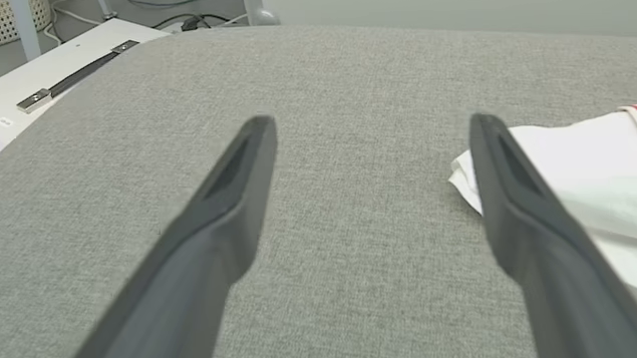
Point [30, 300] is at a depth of 9.4 in.
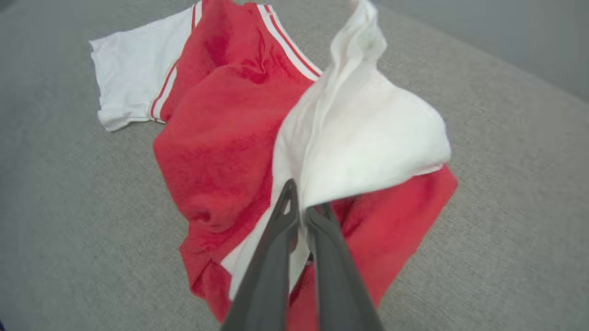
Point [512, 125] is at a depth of 7.2 in.
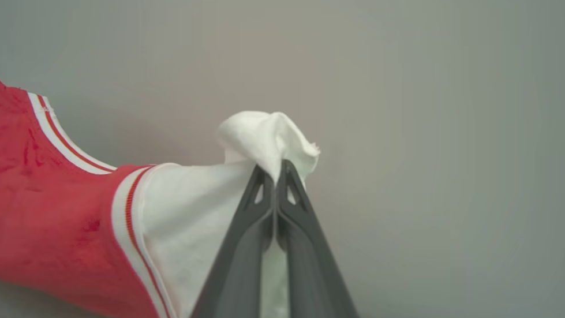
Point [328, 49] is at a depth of 11.4 in.
